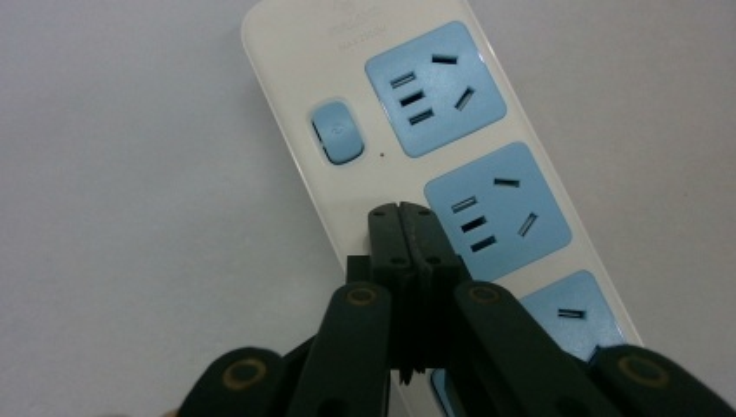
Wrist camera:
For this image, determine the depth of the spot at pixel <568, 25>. 148 millimeters
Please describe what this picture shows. The picture shows a dark two-fingered gripper above a white power strip with blue sockets and a blue switch, which lies on a plain greyish surface.
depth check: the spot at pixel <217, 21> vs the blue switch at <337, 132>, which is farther the spot at pixel <217, 21>
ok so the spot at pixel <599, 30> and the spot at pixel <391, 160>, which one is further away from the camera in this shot the spot at pixel <599, 30>
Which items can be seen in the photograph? A white power strip with blue socket panels and a blue switch, a dark gripper, and a plain greyish surface are visible.
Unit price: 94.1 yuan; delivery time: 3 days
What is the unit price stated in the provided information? The stated unit price is 94.1 yuan.
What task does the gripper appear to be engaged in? The gripper appears to be positioned over a power strip, possibly to press its switch or otherwise handle it.
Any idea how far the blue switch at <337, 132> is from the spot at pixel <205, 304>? 82 millimeters
